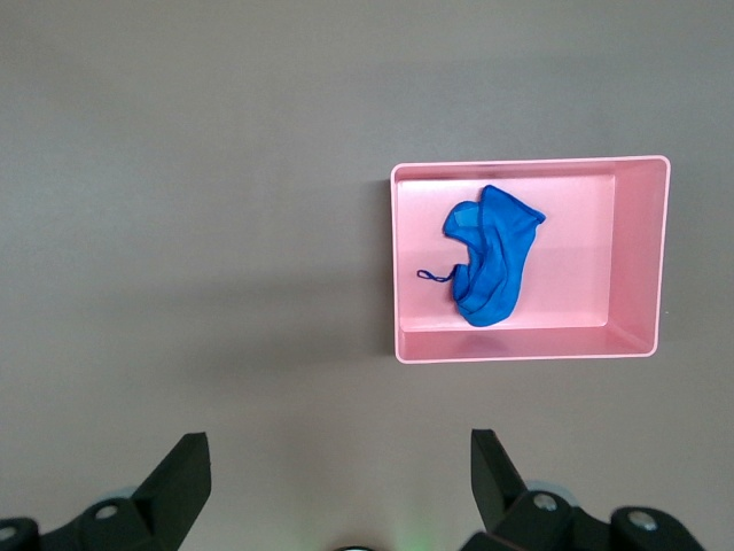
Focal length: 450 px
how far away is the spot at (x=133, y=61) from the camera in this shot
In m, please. It's about 0.596 m away.
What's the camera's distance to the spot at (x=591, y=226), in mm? Maybe 616 mm.
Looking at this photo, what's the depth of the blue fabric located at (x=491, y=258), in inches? The depth is 23.7 in.
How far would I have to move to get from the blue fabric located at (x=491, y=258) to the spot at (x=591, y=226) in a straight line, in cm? The distance is about 15.2 cm.
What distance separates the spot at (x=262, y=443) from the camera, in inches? The spot at (x=262, y=443) sits about 26.9 in away.
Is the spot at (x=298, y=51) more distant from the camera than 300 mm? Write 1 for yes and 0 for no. 1
